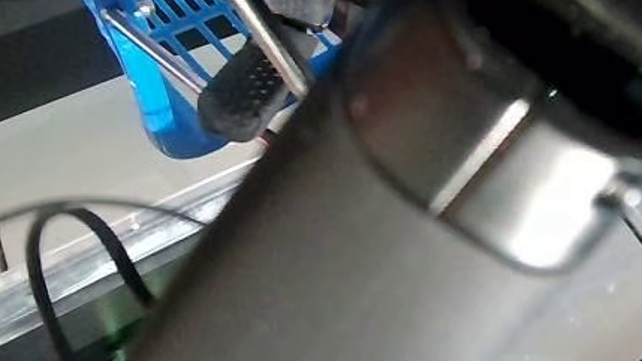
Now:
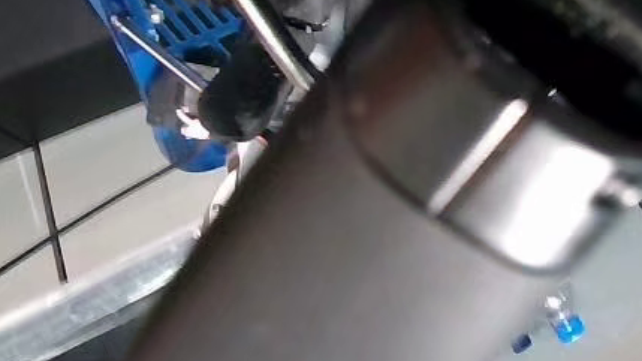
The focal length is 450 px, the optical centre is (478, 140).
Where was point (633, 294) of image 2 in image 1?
[592, 267]
